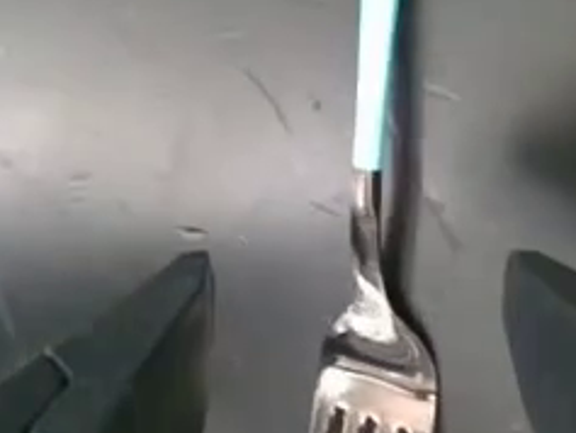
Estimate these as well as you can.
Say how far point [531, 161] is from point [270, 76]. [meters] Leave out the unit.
0.055

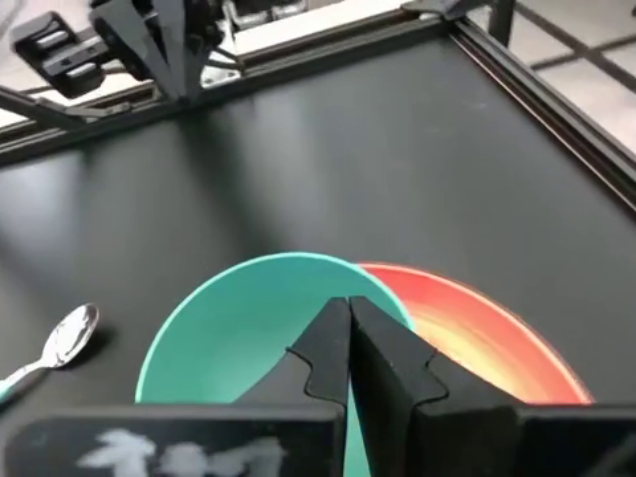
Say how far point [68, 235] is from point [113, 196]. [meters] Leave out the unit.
0.064

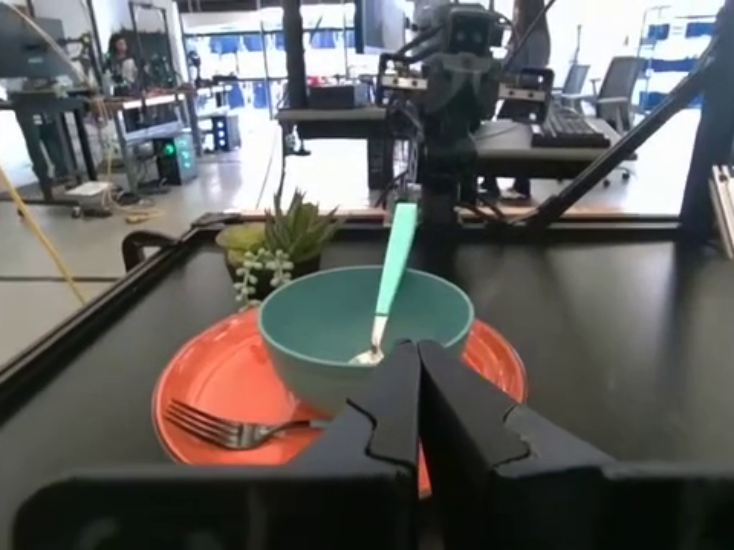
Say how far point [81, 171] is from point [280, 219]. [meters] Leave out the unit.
4.418

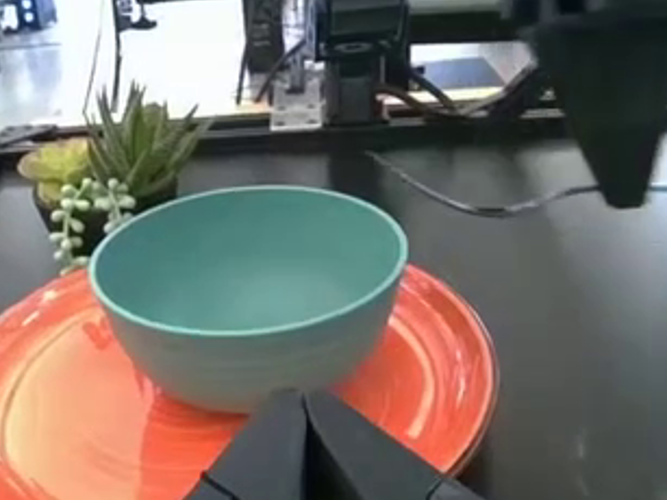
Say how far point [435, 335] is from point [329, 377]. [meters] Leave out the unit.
0.088

